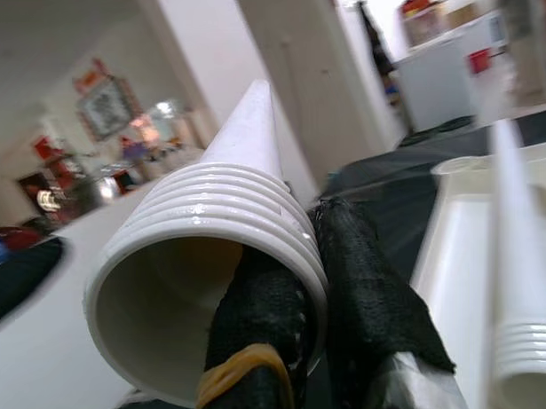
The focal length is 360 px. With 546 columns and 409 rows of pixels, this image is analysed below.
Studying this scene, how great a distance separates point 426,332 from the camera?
64 millimetres

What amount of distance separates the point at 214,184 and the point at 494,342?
19.0cm

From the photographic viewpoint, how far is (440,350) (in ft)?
0.206

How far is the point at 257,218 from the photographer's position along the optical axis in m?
0.061

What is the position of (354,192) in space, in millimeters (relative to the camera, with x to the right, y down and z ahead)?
(147, -22, 647)

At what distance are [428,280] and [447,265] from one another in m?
0.045

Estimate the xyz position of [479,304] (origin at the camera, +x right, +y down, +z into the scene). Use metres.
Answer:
(0.158, 0.077, 0.275)

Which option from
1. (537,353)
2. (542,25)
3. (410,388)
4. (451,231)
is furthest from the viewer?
(542,25)

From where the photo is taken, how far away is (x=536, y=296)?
209mm

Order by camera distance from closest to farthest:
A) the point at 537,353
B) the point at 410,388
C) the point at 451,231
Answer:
the point at 410,388
the point at 537,353
the point at 451,231

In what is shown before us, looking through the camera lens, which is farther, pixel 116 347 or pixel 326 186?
pixel 326 186

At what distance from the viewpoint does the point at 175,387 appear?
75mm

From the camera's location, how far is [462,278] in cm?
31.1

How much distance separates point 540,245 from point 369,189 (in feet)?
1.217

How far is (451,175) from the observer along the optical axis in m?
0.461

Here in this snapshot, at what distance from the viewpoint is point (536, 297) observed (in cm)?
20.8

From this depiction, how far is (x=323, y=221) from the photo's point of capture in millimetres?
82

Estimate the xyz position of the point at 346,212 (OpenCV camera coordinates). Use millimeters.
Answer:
(17, 2, 82)

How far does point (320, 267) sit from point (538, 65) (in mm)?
807

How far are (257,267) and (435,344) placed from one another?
0.112 feet

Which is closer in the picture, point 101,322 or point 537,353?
point 101,322

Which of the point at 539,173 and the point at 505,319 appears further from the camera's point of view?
the point at 539,173

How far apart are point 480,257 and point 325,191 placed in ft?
1.346
